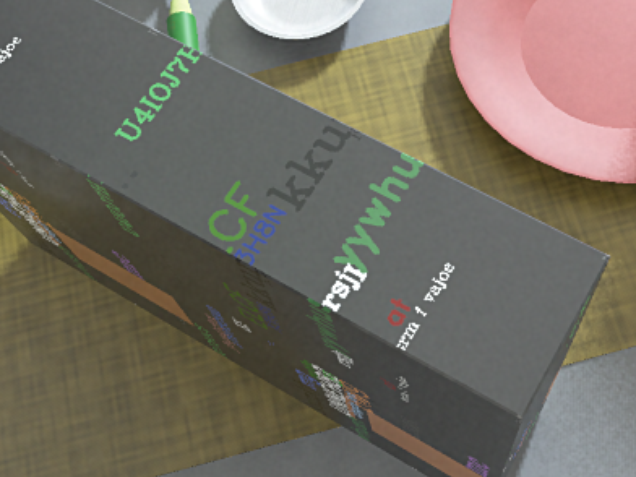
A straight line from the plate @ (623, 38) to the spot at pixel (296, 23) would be 19.5 cm long.
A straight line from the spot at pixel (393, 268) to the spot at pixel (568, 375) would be 22.5 cm long.
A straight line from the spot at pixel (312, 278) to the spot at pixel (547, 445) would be 22.9 cm long.
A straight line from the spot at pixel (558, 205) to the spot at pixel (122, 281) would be 23.6 cm long.
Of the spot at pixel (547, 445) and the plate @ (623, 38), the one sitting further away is the plate @ (623, 38).
